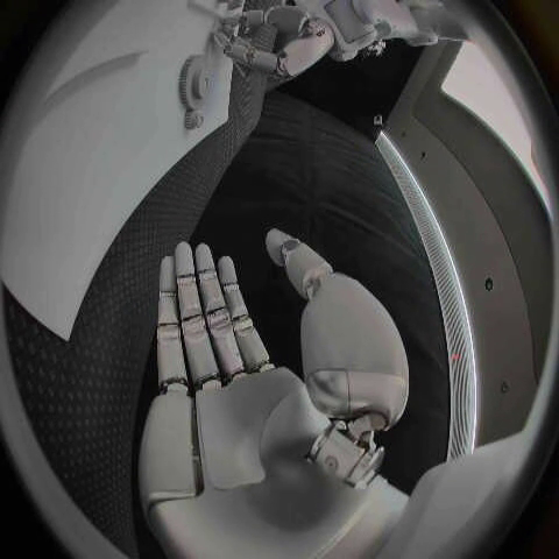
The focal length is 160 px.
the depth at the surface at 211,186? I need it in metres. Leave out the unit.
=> 0.323
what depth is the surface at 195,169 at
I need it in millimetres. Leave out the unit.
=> 226
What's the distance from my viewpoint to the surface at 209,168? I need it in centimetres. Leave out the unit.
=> 27.9
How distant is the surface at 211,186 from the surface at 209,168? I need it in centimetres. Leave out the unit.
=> 4.8
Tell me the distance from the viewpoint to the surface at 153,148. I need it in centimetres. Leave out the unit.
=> 11.0
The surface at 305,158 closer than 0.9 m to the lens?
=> no
